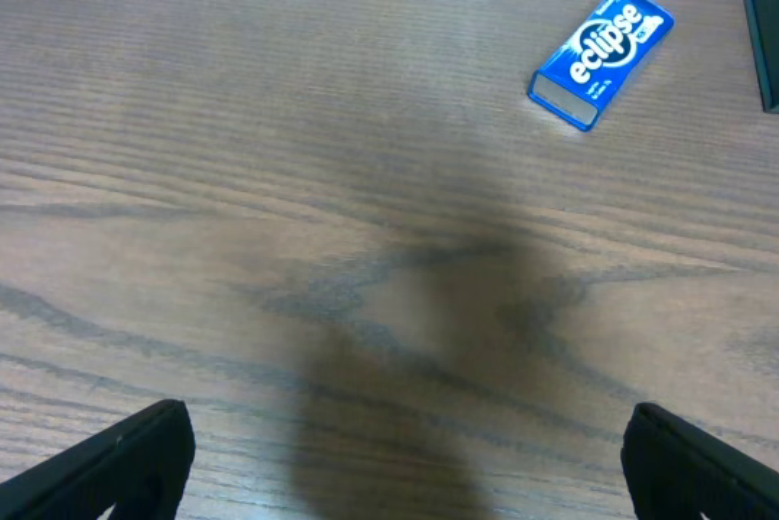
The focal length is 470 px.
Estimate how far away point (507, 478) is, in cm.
18.2
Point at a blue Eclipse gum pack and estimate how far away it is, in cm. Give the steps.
Location: (576, 84)
Edges: (574, 35), (626, 77)
Size in the image = √((626 − 574)² + (77 − 35)²) = 67 px
Physical size ≈ 3.4 cm
Distance = focal length × physical size / size in the image = 470 × 3.4 / 67 = 23.9 cm
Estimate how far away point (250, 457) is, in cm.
18.5
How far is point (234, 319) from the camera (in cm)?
20.6
